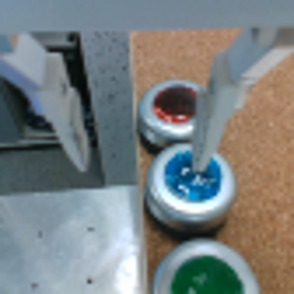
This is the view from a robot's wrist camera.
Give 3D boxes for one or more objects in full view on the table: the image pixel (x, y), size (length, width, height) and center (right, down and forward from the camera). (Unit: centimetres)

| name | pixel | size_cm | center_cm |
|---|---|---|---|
| blue and silver jar | [187, 201] | [6.2, 6.0, 4.4] | [3.2, 3.7, 28.0] |

